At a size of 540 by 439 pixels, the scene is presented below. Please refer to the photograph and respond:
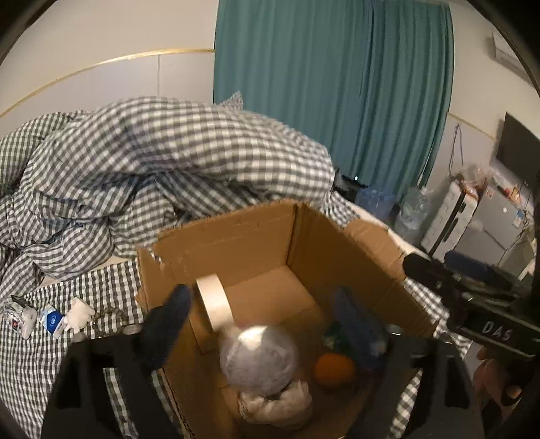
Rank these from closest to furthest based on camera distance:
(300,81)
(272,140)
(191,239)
(191,239) → (272,140) → (300,81)

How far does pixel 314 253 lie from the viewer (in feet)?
1.065

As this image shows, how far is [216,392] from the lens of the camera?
0.693 ft

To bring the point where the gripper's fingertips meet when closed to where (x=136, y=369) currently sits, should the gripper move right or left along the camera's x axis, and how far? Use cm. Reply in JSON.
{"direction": "left", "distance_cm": 4.6}

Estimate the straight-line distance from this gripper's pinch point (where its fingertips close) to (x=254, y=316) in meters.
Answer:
0.215

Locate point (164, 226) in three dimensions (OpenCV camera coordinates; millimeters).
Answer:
(-204, -10, 404)

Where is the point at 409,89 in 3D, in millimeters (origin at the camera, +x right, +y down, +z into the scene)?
(1402, -1346, 1241)

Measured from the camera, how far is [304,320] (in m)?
0.314

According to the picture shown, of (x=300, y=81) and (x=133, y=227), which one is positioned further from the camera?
(x=300, y=81)

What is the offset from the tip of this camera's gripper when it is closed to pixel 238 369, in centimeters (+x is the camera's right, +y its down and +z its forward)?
(-2.2, 9.8, 3.7)

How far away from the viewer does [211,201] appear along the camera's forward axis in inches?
13.60

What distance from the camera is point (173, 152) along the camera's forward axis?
273 millimetres

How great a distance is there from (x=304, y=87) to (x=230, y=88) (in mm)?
668

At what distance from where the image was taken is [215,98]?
1.108 meters

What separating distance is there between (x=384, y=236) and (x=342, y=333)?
0.454 feet

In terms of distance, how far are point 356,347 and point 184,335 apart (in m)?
0.224

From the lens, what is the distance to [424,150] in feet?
4.554

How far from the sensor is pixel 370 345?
72 mm

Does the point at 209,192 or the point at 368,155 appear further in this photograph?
the point at 368,155

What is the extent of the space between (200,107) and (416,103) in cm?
209.5

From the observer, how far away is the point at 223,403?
0.657ft

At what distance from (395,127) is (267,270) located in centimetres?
210.1

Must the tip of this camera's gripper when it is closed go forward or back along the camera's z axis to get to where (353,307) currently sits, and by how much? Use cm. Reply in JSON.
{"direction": "back", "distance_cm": 3.7}

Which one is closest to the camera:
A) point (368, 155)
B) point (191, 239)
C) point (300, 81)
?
point (191, 239)

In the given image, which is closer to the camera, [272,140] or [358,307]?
[358,307]

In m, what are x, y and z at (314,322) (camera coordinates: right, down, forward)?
(0.086, 0.150, 0.312)

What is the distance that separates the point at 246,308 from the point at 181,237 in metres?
0.160
